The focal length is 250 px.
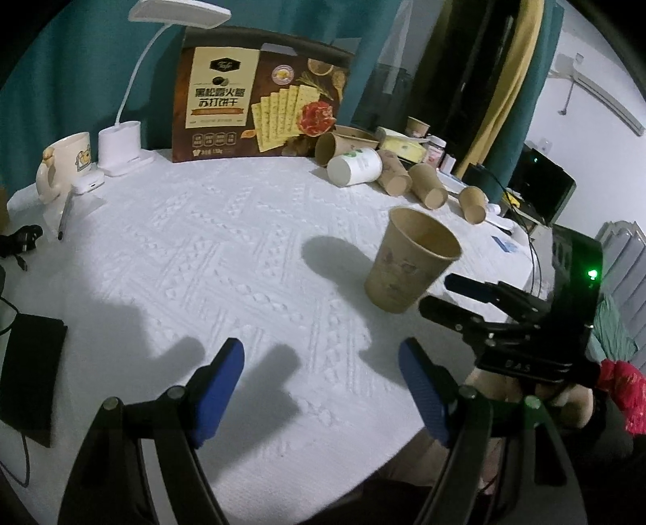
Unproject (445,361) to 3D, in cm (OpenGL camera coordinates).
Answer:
(12.2, -8.4, -21.0)

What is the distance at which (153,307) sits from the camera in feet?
0.556

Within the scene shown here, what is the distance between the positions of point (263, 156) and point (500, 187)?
45.84 inches

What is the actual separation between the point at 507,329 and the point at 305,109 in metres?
0.483

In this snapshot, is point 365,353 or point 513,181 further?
point 513,181

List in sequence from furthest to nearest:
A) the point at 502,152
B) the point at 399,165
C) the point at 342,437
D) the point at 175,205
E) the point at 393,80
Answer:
the point at 393,80 → the point at 502,152 → the point at 399,165 → the point at 175,205 → the point at 342,437

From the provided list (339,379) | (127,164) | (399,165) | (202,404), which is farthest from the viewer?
(399,165)

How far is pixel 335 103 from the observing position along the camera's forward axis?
1.408ft

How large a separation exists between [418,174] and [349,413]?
45.8 cm

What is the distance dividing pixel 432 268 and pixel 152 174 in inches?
16.29

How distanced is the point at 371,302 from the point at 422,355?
144 mm

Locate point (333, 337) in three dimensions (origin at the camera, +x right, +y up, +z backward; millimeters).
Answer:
(11, -52, -201)

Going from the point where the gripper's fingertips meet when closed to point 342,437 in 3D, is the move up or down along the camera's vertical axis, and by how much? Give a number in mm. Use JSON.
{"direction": "down", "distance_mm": 76}

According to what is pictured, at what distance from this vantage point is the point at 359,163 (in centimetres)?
39.3

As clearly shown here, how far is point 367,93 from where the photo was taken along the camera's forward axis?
1180 millimetres

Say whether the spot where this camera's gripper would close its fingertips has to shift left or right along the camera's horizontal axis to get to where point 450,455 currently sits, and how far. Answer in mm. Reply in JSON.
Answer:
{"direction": "right", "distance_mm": 37}

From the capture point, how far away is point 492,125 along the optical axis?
79.3 centimetres

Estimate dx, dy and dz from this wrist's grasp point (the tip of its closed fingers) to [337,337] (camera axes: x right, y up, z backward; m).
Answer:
(0.015, -0.017, -0.072)

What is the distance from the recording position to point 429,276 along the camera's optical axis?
0.628 ft

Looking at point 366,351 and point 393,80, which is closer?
point 366,351

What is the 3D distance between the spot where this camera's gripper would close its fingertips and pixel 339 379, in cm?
6.4

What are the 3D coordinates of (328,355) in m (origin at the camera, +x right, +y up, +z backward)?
(0.007, -0.063, -0.188)

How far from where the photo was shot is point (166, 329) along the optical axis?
0.530 feet

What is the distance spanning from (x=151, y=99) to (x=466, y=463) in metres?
0.626

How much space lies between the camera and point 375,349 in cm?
20.2

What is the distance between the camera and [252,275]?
225 millimetres
